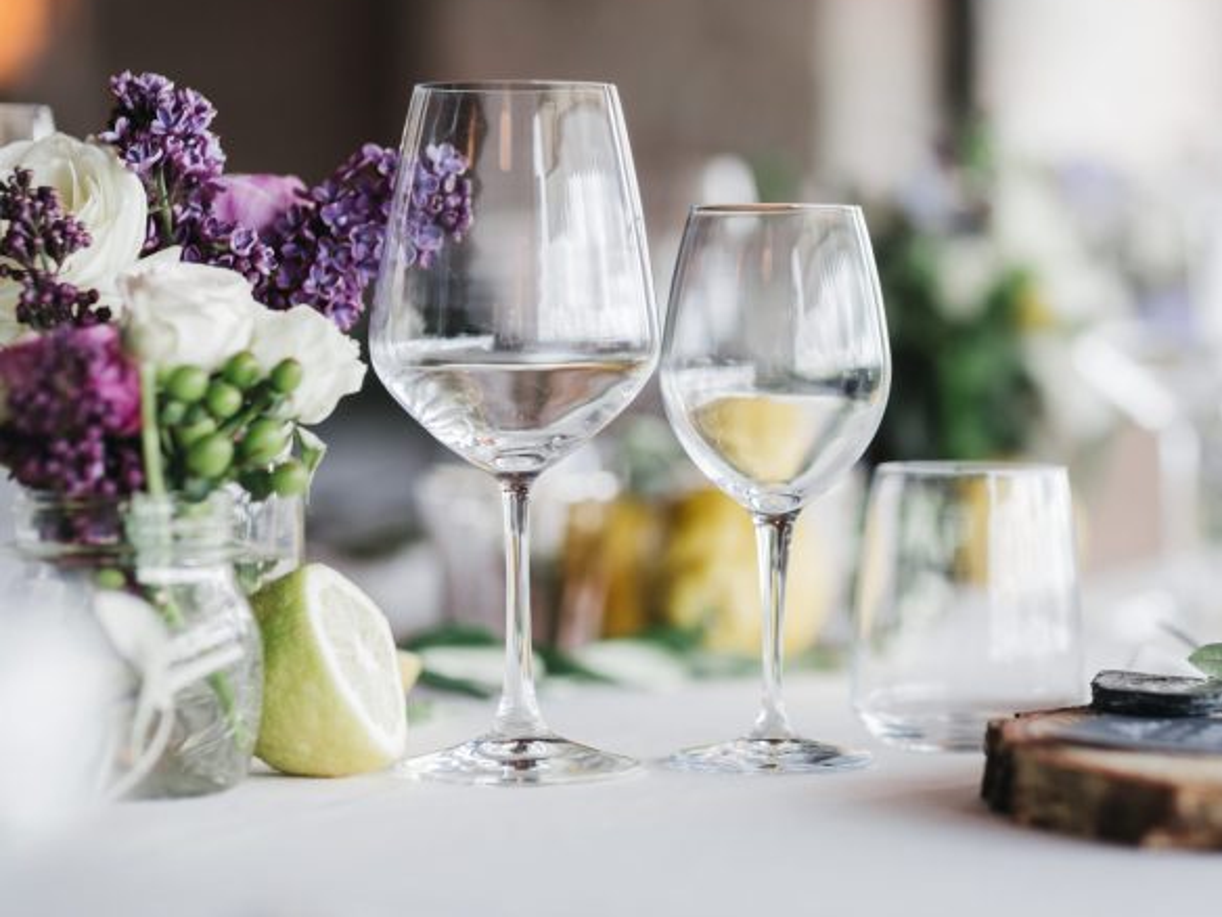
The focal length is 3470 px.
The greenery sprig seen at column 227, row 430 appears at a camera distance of 1052 mm.
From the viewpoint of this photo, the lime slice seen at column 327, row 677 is 1102 mm away.
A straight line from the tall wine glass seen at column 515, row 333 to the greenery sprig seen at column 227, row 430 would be 98 mm long.
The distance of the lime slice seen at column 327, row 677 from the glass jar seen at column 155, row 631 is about 92 mm.
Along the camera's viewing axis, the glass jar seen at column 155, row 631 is 1022 mm out.
